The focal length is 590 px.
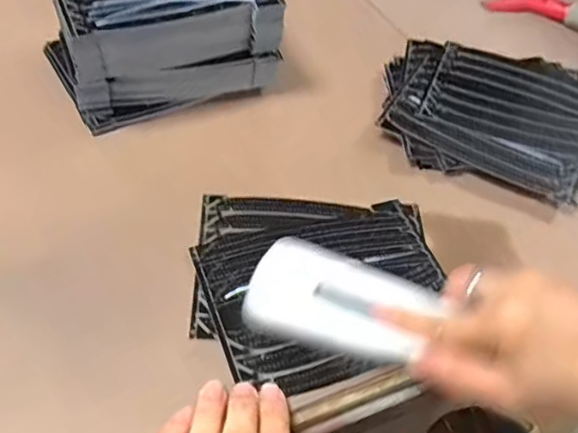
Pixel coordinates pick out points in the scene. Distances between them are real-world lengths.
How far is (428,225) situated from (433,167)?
0.056 meters

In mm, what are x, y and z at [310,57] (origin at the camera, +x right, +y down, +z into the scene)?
(19, -144, 545)

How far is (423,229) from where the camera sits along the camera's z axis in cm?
43.0

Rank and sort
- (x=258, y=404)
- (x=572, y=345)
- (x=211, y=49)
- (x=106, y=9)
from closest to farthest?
(x=572, y=345)
(x=258, y=404)
(x=106, y=9)
(x=211, y=49)

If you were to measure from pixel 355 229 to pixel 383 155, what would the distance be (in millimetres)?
83

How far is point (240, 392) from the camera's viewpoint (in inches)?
12.49

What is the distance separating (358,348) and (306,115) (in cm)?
23.7

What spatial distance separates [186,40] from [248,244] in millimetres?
171

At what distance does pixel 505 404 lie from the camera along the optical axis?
0.958 feet

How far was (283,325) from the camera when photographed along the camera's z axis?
1.086 ft

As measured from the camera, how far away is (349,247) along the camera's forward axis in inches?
15.97

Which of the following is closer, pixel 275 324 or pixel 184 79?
pixel 275 324

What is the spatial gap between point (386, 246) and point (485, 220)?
8.3 cm

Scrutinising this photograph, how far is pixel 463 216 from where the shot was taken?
0.439 meters

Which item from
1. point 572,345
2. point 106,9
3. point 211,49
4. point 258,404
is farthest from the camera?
point 211,49

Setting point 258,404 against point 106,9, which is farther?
point 106,9

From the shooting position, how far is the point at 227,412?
0.303 meters

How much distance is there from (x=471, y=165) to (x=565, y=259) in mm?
99

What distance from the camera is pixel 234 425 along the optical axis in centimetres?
29.0

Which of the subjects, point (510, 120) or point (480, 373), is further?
point (510, 120)

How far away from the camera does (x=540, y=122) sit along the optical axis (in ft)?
1.639

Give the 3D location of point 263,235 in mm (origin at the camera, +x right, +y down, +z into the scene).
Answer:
(-18, 13, 406)

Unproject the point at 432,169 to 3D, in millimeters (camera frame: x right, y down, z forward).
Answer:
(112, -36, 464)
